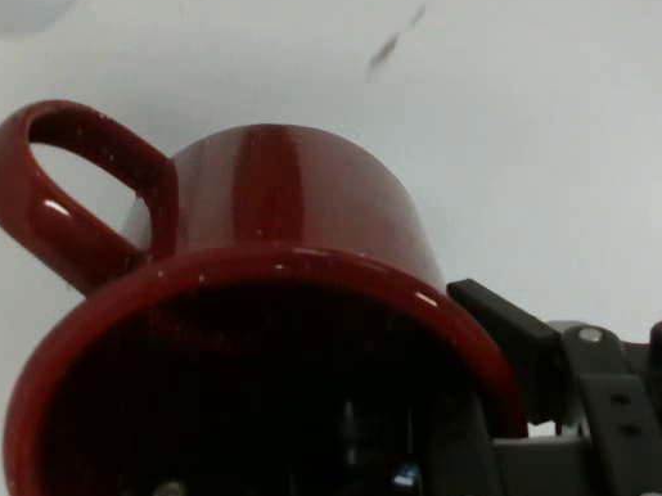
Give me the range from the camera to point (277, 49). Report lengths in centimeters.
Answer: 40.7cm
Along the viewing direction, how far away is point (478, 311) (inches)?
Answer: 6.5in
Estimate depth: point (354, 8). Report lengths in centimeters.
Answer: 39.9cm
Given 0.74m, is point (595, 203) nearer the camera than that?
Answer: Yes
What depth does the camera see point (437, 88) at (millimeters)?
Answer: 395mm
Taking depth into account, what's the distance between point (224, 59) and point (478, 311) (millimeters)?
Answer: 286mm
